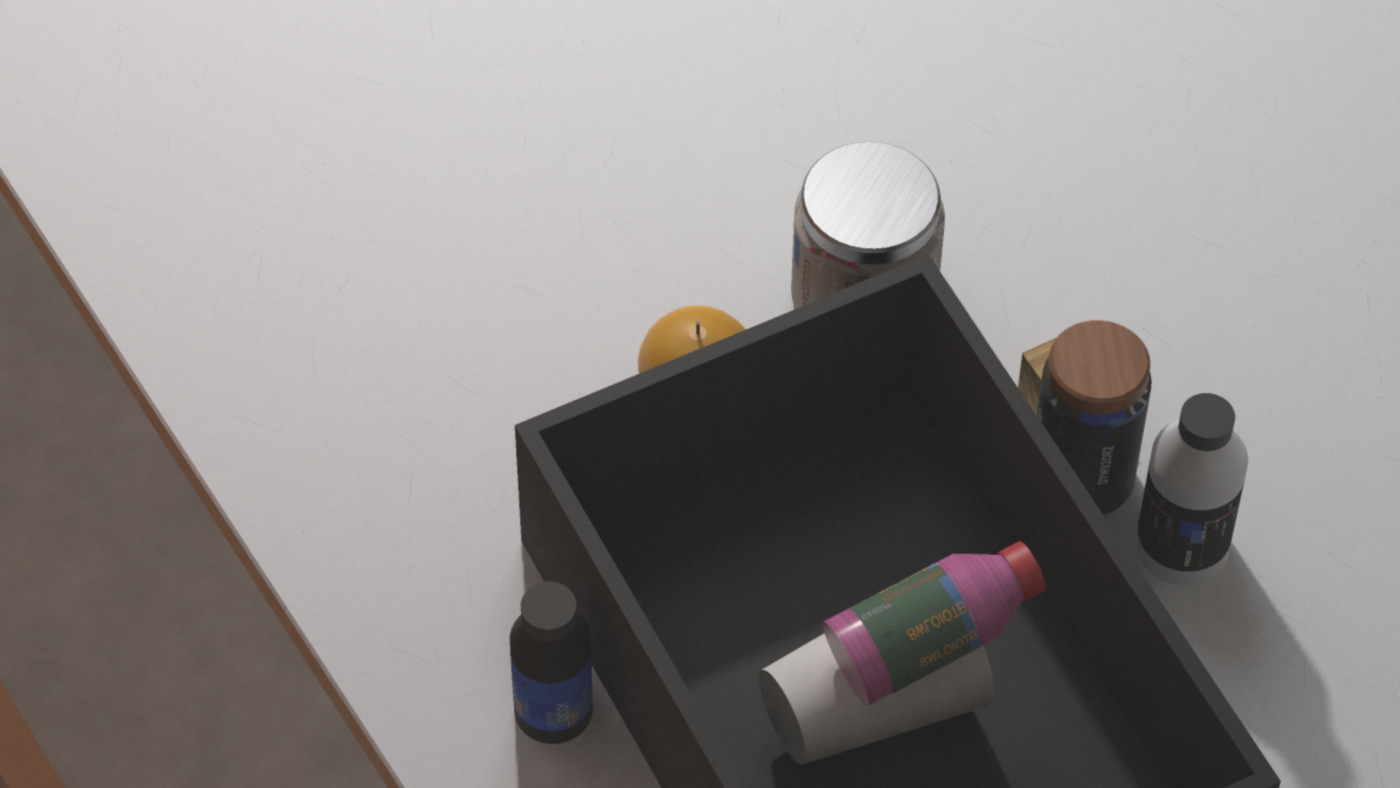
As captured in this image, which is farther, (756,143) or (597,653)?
(756,143)

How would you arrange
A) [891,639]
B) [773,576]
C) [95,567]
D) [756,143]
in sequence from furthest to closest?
[95,567] > [756,143] > [773,576] > [891,639]

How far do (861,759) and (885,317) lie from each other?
255 mm

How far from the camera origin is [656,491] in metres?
2.297

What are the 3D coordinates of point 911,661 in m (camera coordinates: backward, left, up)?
(-2.112, -0.112, -0.142)

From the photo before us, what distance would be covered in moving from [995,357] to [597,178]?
0.335 m

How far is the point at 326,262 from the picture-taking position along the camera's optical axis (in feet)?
7.871

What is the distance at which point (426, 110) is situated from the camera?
246.5cm

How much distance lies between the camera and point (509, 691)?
7.322 feet

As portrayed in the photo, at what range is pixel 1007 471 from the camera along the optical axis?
224.4 centimetres

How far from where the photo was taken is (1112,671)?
7.253 feet

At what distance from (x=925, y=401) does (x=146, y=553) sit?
906 mm

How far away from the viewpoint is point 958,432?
2.297 meters

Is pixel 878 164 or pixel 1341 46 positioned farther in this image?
pixel 1341 46

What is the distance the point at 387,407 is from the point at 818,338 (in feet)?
0.882

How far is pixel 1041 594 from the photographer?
2.266 metres

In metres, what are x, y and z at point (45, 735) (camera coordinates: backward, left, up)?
(-2.946, 0.485, -0.253)

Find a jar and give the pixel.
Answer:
[1098,406]
